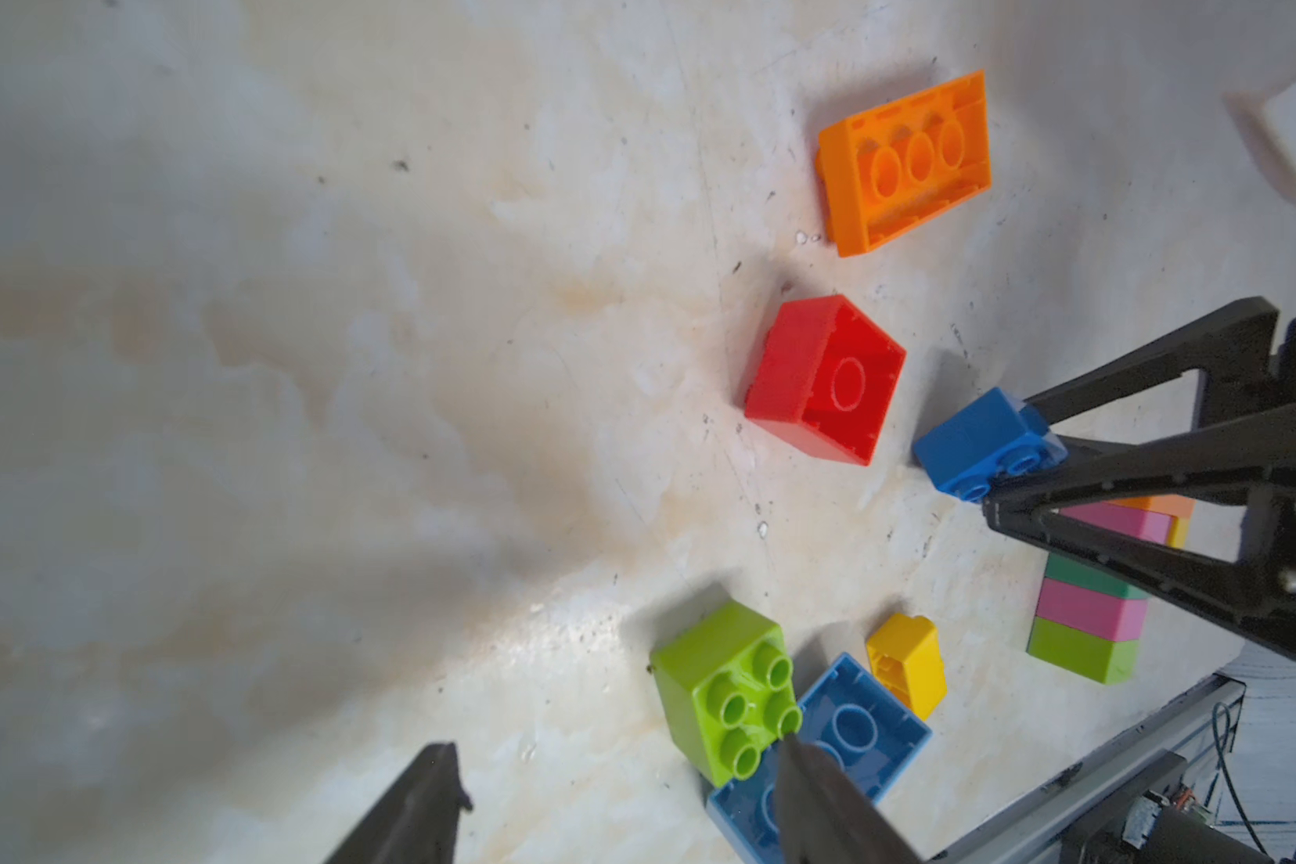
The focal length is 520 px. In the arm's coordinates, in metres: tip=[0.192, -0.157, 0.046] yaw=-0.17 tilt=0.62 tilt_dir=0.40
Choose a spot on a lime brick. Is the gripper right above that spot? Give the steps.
Lime brick: pixel (723, 689)
Where the gripper would land: (529, 667)
Gap right in the picture ~ 0.042 m
Gap up in the picture ~ -0.007 m
Picture right, in the arm's axes = (cos(yaw), sin(yaw)) = (cos(-0.17), sin(-0.17)) = (0.986, -0.169)
Picture up, in the arm's axes = (-sin(yaw), cos(yaw)) = (0.169, 0.986)
Move = gap right * picture right + gap up * picture up = 0.042 * (0.986, -0.169) + (-0.007) * (0.169, 0.986) = (0.040, -0.014) m
New position = tip + move = (0.192, -0.157) + (0.040, -0.014) = (0.232, -0.171) m
Length of the move = sqrt(0.040**2 + (-0.014)**2) = 0.042 m
Lined up (within 0.02 m)? 0.042 >= 0.02, so no
